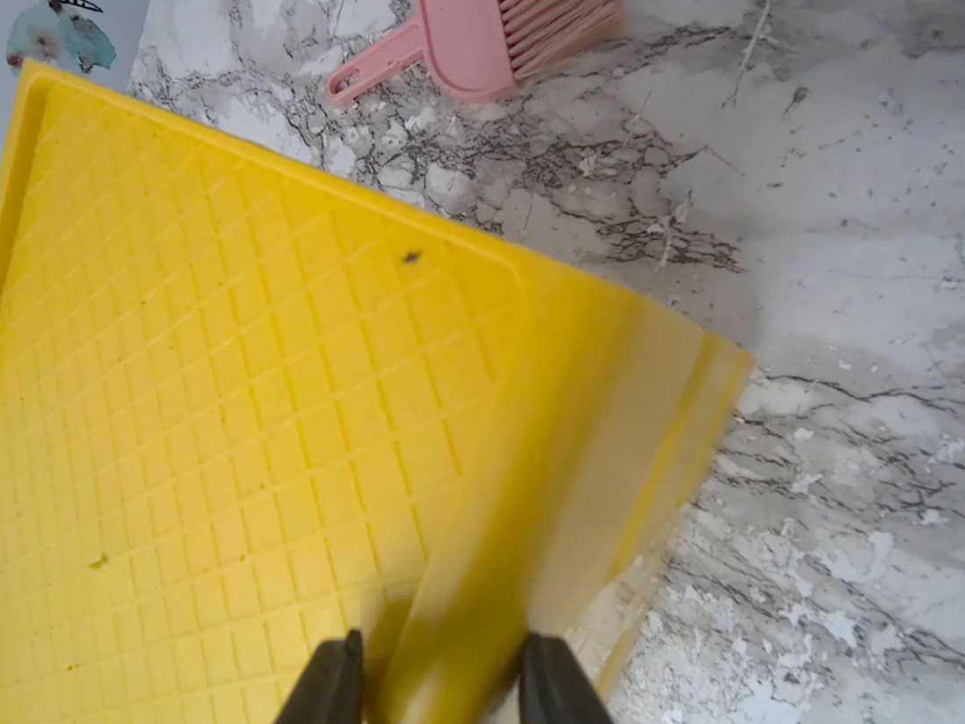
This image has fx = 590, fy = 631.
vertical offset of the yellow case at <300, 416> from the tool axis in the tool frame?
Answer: The gripper should go 2.7 cm up.
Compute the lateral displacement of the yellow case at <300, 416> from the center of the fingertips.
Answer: For the yellow case at <300, 416>: 2.4 cm left.
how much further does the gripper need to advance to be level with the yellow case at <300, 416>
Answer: Approx. 2.9 cm.
